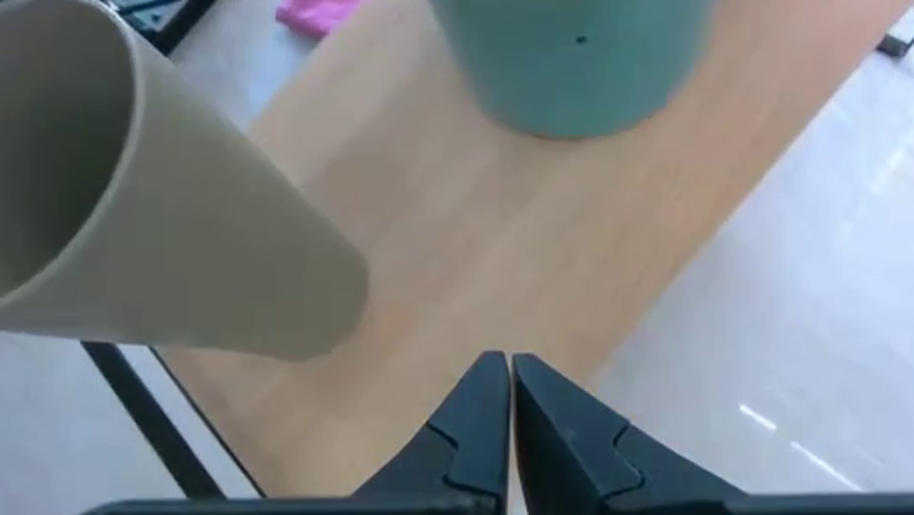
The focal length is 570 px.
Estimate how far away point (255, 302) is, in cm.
16.7
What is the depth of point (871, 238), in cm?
32.6
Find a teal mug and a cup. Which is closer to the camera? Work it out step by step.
Teal mug: at (576, 46), depth ≈ 16.6 cm
Cup: at (105, 212), depth ≈ 10.9 cm
Depths: 10.9 < 16.6
Answer: cup
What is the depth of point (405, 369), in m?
0.222
